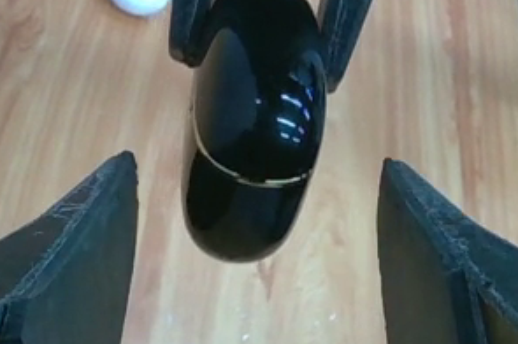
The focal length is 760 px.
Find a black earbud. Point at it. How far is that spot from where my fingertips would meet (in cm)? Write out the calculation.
Where the fingertips would meet: at (257, 171), depth ≈ 14.9 cm
Black earbud: at (253, 137), depth ≈ 12.3 cm
Ahead = object depth − fingertip depth = 12.3 − 14.9 = -2.6 cm
Right of the fingertips ≈ 0.0 cm
Down from the fingertips ≈ -0.8 cm
Straight-line distance = √(ahead² + right² + down²) = √((-2.6)² + 0.0² + (-0.8)²) = 2.7 cm
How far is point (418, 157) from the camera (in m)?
0.497
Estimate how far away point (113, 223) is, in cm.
11.6
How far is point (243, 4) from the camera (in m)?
0.144
